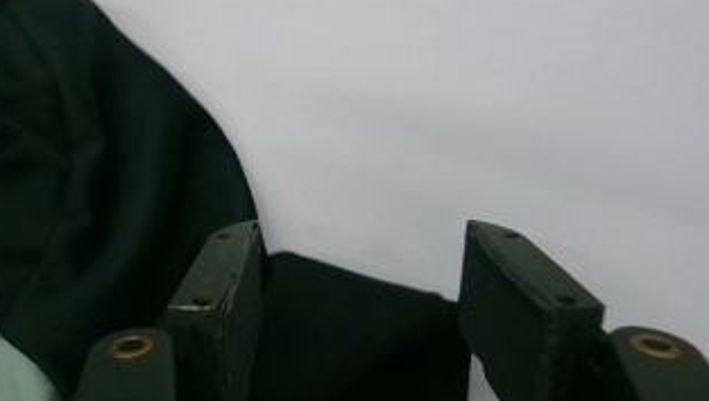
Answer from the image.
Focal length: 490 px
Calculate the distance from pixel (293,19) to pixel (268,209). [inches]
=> Straight line: 3.5 inches.
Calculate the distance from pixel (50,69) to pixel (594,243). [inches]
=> Straight line: 7.1 inches.
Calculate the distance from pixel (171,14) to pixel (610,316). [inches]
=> Straight line: 7.1 inches.
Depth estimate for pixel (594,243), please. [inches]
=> About 5.6 inches.
